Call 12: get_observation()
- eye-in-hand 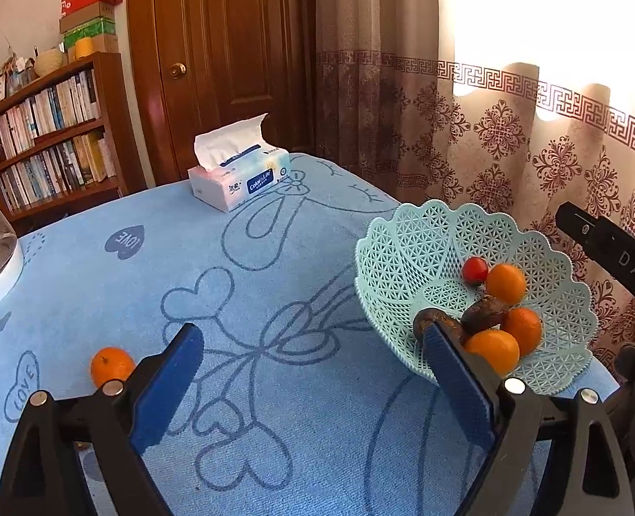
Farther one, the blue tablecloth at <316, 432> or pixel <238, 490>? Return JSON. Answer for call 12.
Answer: {"value": "blue tablecloth at <316, 432>"}
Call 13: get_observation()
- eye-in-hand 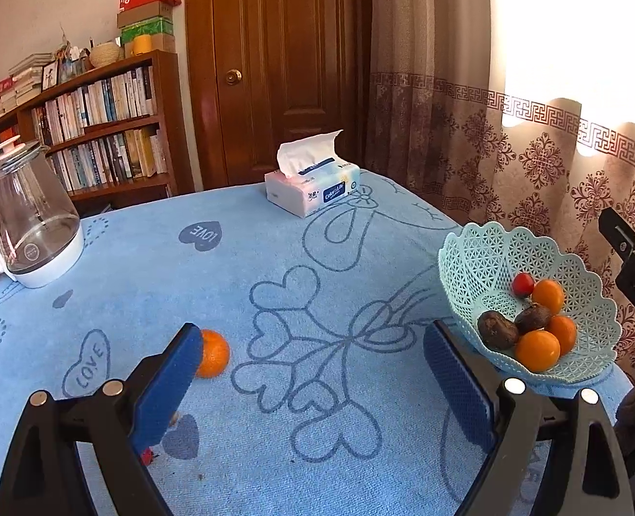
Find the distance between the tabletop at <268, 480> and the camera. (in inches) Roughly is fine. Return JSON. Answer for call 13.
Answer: {"value_in": 6}
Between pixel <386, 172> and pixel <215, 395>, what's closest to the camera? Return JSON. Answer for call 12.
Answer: {"value": "pixel <215, 395>"}
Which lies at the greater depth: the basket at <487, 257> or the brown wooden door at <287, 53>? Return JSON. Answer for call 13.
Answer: {"value": "brown wooden door"}
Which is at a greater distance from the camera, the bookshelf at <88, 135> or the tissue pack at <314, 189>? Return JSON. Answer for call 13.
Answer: {"value": "bookshelf"}
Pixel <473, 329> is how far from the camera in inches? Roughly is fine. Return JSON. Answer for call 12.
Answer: {"value_in": 8}
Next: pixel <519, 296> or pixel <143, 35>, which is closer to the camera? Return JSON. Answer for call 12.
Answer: {"value": "pixel <519, 296>"}
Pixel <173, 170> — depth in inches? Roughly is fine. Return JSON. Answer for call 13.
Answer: {"value_in": 42}
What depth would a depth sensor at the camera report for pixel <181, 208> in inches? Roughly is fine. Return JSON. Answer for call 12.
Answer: {"value_in": 15}
